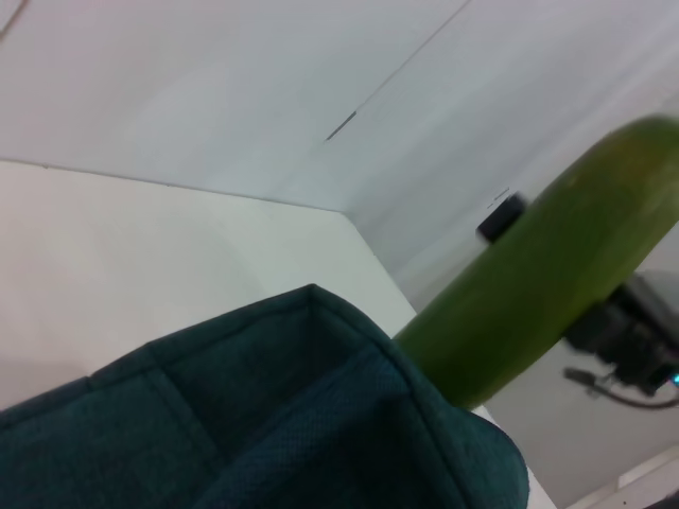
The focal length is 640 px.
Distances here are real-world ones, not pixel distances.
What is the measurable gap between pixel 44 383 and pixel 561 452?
169.3 centimetres

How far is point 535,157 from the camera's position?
4.271 feet

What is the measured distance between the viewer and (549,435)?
1.787 metres

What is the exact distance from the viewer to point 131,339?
17.49 inches

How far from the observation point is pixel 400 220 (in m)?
1.143

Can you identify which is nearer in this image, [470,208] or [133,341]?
[133,341]

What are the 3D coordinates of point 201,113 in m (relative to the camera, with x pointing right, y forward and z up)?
(-0.111, 0.544, 0.121)

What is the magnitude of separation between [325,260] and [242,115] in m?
0.255

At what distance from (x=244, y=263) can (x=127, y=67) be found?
23.4cm

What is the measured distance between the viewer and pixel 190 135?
0.561 metres

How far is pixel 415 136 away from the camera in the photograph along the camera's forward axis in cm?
85.2

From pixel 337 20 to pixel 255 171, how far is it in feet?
0.655

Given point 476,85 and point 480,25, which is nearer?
point 480,25

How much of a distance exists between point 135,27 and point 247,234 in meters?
0.285

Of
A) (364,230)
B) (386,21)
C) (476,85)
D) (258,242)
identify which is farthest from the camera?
(364,230)

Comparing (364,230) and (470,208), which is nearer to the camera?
(364,230)

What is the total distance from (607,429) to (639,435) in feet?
0.261

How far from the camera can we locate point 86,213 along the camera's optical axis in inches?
19.48

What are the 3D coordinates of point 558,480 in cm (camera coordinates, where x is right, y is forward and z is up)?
(62.9, 182.2, -62.5)

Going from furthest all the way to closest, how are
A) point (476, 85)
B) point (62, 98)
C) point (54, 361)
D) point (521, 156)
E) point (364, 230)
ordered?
point (521, 156), point (364, 230), point (476, 85), point (62, 98), point (54, 361)

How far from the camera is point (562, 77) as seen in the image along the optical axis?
0.983m

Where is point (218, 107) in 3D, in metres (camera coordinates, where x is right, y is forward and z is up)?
(-0.098, 0.550, 0.128)

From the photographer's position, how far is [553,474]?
71.66 inches
